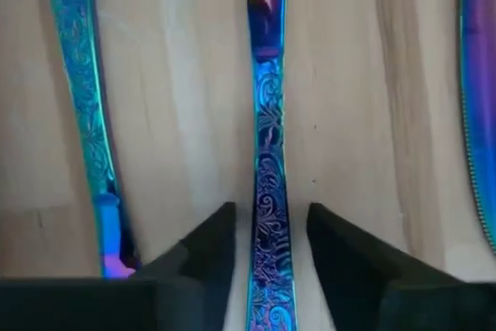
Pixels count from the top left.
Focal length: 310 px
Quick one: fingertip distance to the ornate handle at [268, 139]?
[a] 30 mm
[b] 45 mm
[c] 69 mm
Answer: a
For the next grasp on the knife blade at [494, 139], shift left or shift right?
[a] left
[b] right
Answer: b
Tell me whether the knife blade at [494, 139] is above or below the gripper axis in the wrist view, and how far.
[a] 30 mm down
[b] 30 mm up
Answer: b
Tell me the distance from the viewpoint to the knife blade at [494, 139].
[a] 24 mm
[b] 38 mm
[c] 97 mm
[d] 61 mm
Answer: c
